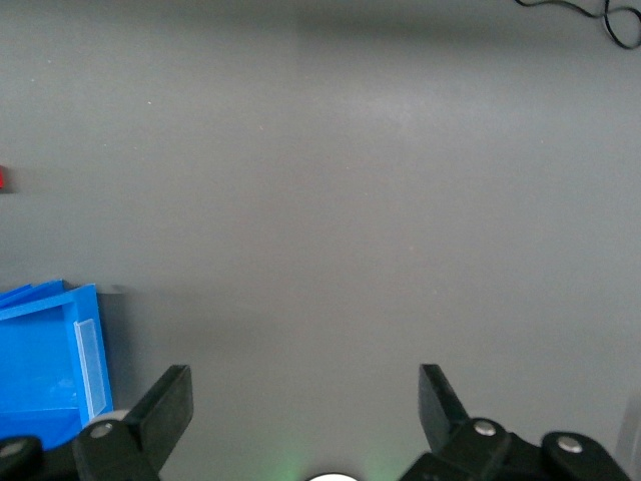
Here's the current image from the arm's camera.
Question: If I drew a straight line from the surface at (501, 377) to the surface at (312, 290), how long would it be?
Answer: approx. 36.4cm

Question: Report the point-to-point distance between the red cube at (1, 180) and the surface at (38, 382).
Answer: approx. 31.9cm

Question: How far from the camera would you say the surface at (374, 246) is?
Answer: approx. 61.8cm

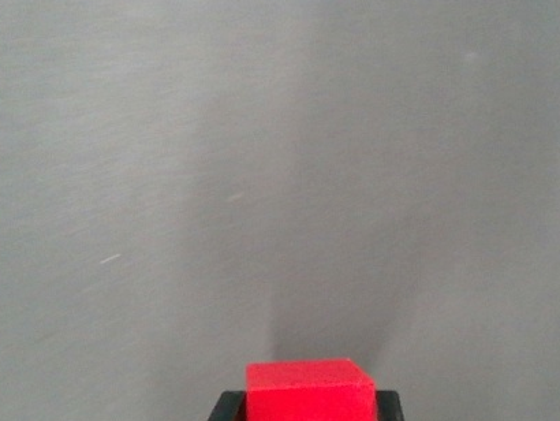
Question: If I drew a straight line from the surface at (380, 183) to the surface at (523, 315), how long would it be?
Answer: approx. 8.1cm

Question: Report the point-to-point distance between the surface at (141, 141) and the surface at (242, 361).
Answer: approx. 8.8cm

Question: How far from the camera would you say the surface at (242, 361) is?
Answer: approx. 19.4cm

